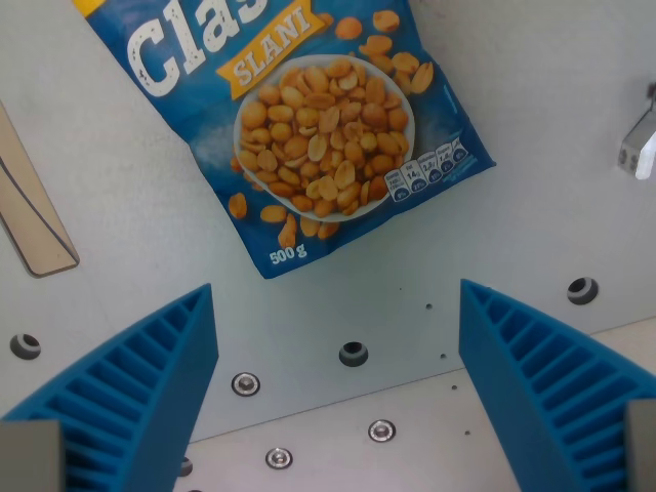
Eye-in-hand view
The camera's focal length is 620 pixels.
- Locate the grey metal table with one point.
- x=114, y=205
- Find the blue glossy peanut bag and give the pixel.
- x=308, y=123
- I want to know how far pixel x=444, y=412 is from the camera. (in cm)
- 35.9 cm
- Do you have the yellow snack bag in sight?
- nope
